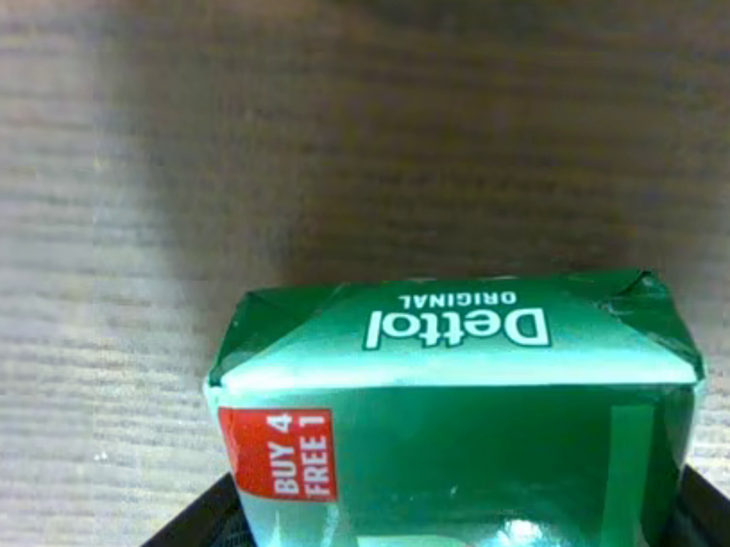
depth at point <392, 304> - 0.07m
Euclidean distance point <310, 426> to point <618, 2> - 0.06m
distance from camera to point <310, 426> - 0.06m
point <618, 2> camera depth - 0.06m
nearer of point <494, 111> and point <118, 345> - point <494, 111>
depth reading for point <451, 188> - 0.07m
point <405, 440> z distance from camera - 0.06m
